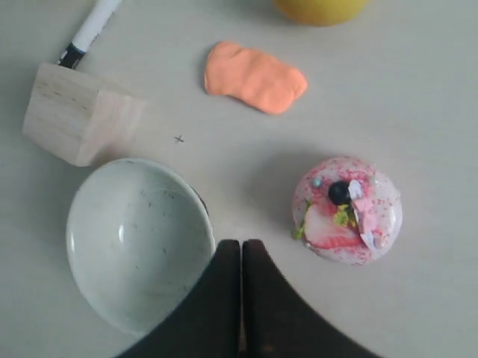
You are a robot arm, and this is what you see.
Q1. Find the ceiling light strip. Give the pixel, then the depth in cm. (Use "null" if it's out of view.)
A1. null

Q2. Tell me the end-effector-frame translation to the clay at pixel x=255, y=77. Reply in plain English. (Use "null" if it's out of view.)
A2. 1.4 cm to the right, 3.8 cm up and 18.7 cm forward to reach the clay at pixel x=255, y=77.

